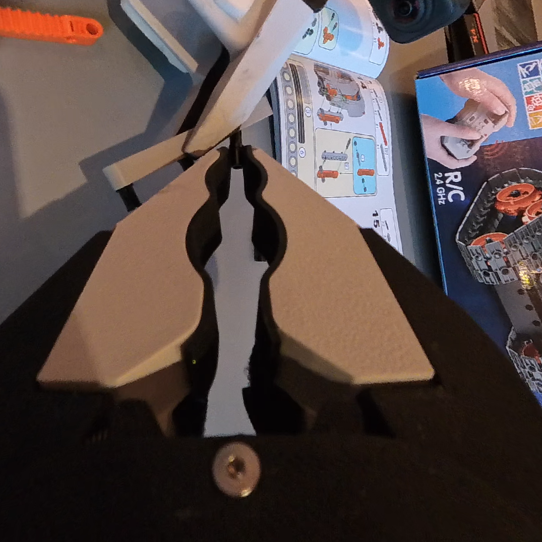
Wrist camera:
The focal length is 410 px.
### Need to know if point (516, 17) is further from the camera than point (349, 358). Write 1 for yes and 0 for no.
1

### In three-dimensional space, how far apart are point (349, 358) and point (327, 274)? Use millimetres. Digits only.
19

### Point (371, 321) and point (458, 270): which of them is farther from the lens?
point (458, 270)

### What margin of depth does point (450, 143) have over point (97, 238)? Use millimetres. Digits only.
202

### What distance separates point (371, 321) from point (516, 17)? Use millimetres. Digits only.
4522

